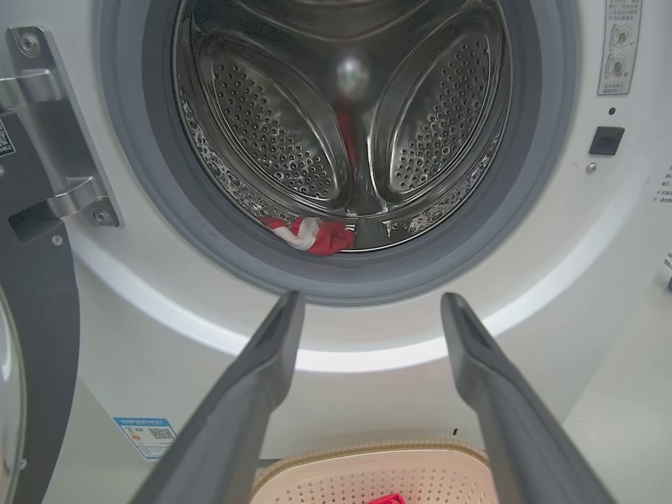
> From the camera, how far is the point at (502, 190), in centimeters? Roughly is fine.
The depth is 26 cm.
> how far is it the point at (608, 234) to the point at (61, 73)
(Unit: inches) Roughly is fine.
It's about 16 in.
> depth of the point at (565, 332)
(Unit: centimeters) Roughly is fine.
Looks like 31 cm.
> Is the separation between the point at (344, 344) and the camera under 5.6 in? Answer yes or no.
No
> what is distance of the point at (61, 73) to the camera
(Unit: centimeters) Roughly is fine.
Depth: 23 cm.
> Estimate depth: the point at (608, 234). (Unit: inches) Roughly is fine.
About 10 in from the camera.
